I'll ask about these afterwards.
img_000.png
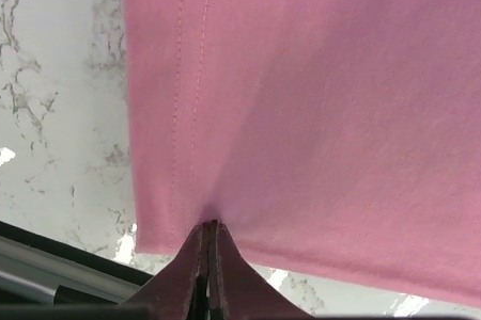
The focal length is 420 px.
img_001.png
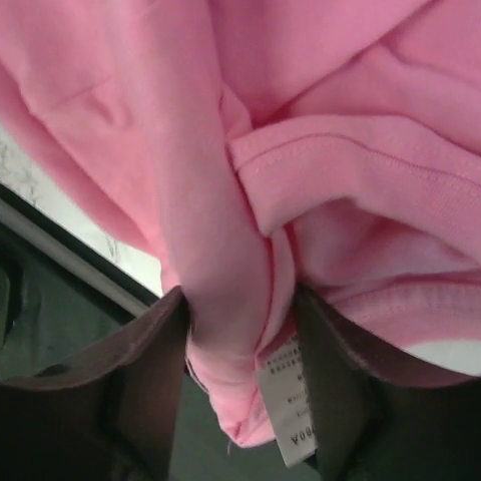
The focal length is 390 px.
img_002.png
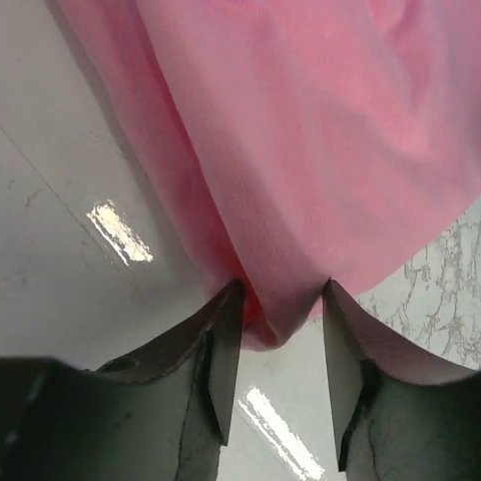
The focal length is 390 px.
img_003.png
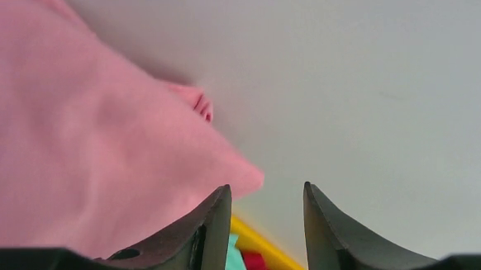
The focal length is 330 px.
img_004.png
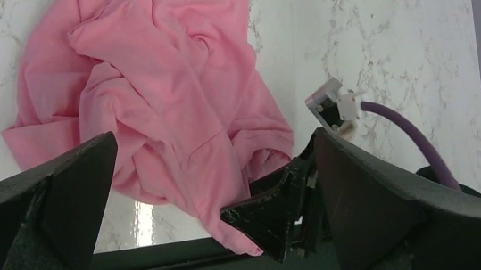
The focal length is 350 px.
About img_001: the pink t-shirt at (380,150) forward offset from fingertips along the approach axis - 8 mm
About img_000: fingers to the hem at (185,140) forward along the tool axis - 16 mm
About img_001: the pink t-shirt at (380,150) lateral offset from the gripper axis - right 39 mm
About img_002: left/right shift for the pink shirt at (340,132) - right 26 mm
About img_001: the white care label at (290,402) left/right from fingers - right 17 mm
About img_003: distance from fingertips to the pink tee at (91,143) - 114 mm
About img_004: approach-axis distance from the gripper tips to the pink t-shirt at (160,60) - 156 mm
